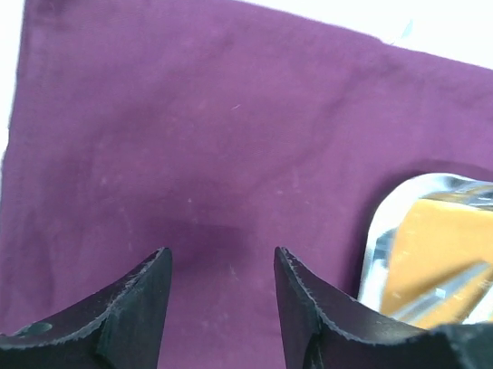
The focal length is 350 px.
TCP lateral offset to the purple cloth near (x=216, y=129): 0.4 cm to the left
